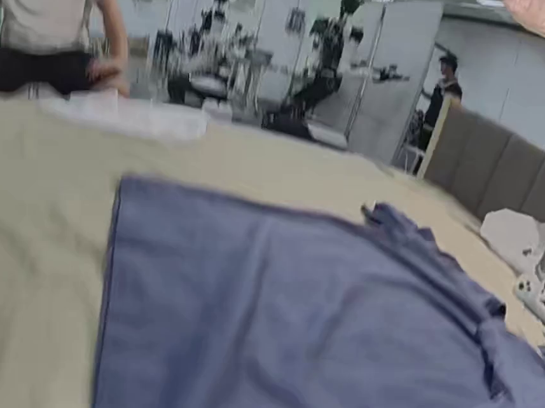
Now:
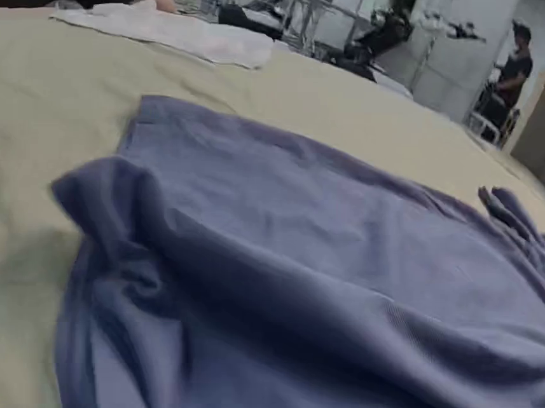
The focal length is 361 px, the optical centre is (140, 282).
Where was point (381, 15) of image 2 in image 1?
[311, 71]
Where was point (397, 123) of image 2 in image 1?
[299, 170]
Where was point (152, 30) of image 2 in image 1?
[116, 119]
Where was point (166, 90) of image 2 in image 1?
[132, 167]
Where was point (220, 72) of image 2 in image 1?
[167, 152]
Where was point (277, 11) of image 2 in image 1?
[221, 74]
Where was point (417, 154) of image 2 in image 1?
[308, 190]
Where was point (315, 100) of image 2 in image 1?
[233, 163]
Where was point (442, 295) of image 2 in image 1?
[293, 259]
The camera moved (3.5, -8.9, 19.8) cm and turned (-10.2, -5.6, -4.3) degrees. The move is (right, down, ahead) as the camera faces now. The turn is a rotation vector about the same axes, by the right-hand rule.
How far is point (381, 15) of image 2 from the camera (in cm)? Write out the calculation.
Match in image 1: (311, 71)
Lens distortion: too large to triangulate
Depth by eye ≈ 169.1 cm
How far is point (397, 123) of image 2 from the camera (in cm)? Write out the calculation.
Match in image 1: (299, 170)
Lens distortion: too large to triangulate
Depth by eye ≈ 45.7 cm
